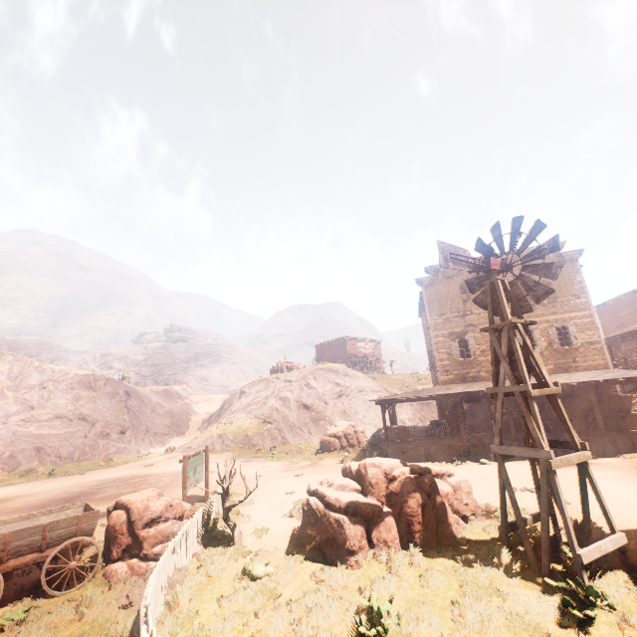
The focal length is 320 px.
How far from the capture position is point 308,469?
19.2m

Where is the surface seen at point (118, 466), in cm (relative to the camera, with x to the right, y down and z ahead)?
(-1730, 1281, 2761)

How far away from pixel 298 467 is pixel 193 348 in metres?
59.7

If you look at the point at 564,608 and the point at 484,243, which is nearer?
the point at 564,608

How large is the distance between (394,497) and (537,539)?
329cm

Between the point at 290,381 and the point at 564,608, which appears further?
the point at 290,381

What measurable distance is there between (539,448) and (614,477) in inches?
376

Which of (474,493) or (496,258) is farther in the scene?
(474,493)

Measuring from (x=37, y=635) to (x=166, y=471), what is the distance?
18.6 meters

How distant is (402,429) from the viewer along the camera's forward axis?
20328 mm

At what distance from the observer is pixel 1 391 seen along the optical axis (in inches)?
1291

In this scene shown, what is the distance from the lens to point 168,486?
1806 cm

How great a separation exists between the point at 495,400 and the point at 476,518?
4.26 meters

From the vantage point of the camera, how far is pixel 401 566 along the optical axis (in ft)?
23.6

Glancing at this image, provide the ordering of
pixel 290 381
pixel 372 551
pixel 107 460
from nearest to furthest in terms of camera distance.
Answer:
1. pixel 372 551
2. pixel 107 460
3. pixel 290 381

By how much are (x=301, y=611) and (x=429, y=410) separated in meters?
34.4

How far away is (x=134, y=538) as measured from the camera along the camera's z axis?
836 centimetres

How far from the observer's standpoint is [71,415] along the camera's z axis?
1286 inches

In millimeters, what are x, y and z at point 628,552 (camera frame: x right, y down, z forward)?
(6727, 5085, 6910)

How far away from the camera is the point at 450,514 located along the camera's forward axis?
343 inches

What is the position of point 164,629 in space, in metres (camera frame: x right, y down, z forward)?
(-2.83, 5.73, 5.87)

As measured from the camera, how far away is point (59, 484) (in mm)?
21766

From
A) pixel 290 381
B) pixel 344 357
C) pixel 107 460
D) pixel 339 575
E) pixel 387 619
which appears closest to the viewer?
pixel 387 619
